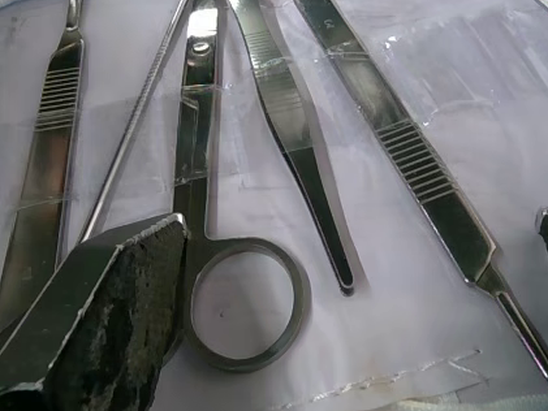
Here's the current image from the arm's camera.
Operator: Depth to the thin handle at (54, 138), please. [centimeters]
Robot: Somewhere near 13.0 centimeters.
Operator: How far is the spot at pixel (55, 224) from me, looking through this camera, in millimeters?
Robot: Estimated at 114 millimeters.
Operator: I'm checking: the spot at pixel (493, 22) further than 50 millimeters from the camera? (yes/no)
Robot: yes
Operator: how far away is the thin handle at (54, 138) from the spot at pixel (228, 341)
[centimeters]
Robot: 7.1 centimeters
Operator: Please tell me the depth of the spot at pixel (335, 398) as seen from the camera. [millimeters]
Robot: About 86 millimeters.
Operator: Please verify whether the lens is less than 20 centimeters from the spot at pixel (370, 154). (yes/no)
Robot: yes
